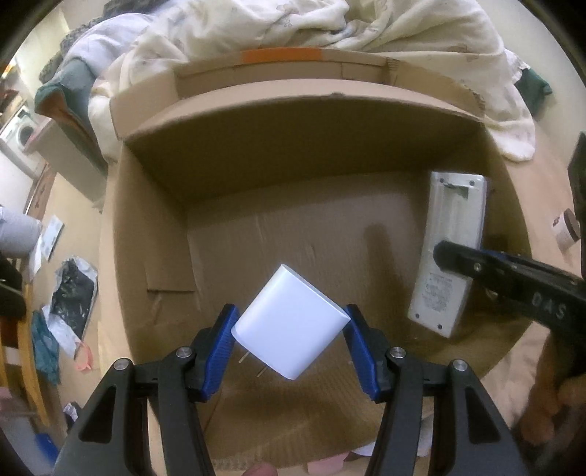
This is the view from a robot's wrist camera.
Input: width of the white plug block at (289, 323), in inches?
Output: Something like 1.5 inches.
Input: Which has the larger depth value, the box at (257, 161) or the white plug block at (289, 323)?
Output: The box is further away.
